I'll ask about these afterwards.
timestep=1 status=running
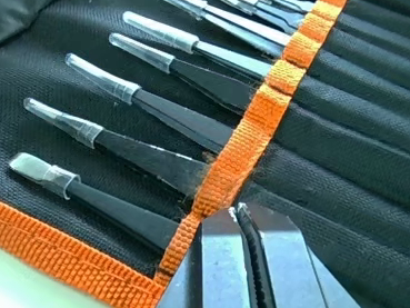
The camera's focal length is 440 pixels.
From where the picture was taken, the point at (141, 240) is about 103 mm away.
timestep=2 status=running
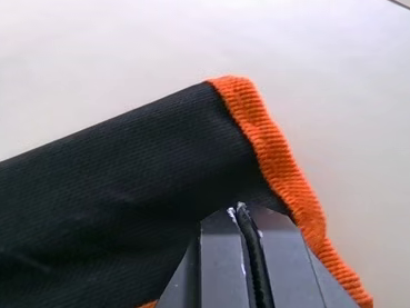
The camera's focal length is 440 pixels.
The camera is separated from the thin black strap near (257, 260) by 70 mm.
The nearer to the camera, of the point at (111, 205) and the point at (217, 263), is the point at (217, 263).
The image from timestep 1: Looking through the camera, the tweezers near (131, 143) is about 116 mm away.
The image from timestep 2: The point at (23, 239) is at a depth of 104 mm.
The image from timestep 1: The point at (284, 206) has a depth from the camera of 113 mm.
